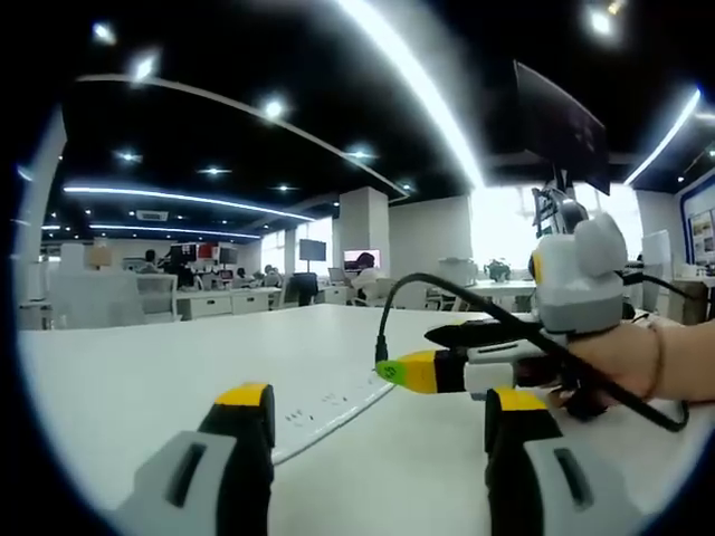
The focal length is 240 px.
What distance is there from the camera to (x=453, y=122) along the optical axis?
221.0 cm

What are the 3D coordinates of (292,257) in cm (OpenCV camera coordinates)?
(-226.7, -49.2, 623.3)

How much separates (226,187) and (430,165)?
414.2cm

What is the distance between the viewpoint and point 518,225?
4.09 meters

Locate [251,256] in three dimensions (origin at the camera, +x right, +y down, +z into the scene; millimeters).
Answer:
(-3603, -558, 6276)

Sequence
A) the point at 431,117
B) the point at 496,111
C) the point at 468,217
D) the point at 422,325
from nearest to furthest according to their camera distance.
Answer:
the point at 422,325
the point at 496,111
the point at 431,117
the point at 468,217

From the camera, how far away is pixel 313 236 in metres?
6.48

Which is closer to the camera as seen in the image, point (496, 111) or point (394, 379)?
point (394, 379)

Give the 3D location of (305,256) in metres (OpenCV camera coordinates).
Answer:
(-1.182, -0.325, 3.932)

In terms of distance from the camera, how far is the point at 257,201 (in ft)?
16.10

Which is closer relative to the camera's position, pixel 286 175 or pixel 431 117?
pixel 431 117

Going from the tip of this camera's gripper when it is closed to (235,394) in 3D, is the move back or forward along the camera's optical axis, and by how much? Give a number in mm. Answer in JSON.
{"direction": "back", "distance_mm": 40}

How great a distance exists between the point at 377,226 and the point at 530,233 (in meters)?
3.15

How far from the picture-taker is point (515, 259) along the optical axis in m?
4.15

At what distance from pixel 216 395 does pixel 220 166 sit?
174.32 inches

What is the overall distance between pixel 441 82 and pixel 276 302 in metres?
3.03

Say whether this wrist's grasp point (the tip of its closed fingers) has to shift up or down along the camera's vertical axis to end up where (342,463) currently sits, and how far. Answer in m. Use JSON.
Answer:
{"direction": "down", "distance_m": 0.072}

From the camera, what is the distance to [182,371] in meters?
0.22

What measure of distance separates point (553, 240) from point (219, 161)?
4388 millimetres

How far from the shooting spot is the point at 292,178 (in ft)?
13.66

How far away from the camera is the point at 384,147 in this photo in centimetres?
338.7

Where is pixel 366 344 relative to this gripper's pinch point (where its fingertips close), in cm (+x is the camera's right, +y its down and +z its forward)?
(-1.0, 7.2, 28.1)

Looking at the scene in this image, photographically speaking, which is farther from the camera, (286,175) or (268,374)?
(286,175)

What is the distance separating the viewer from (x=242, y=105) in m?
1.70

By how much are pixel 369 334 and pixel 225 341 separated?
0.965 feet

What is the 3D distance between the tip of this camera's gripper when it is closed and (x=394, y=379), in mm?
52

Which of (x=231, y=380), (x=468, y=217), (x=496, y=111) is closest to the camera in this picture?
(x=231, y=380)
